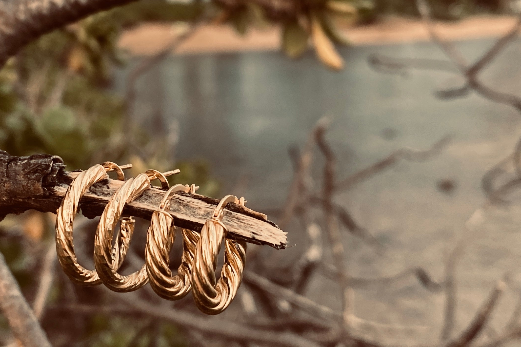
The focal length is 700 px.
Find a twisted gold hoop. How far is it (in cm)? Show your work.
Position in the image: (207, 262)
Edge pixels: (211, 314), (225, 195)
Span in pixels = √((225 − 211)² + (314 − 195)²) = 120 px
True span ≈ 2.5 cm
Distance from the camera = focal length × true span ÷ span in pixels = 700 × 2.5 ÷ 120 = 14.6 cm
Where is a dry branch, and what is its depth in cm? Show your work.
Position in the image: (175, 207)
Edge pixels: (24, 203), (285, 233)
Span in pixels = √((285 − 24)² + (233 − 203)²) = 263 px
True span ≈ 5.4 cm
Distance from the camera = focal length × true span ÷ span in pixels = 700 × 5.4 ÷ 263 = 14.4 cm
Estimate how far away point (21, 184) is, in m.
0.158
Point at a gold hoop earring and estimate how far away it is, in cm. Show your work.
Position in the image: (70, 217)
Edge pixels: (69, 277), (90, 167)
Span in pixels = √((90 − 69)² + (277 − 167)²) = 112 px
True span ≈ 2.3 cm
Distance from the camera = focal length × true span ÷ span in pixels = 700 × 2.3 ÷ 112 = 14.4 cm
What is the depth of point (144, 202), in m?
0.148
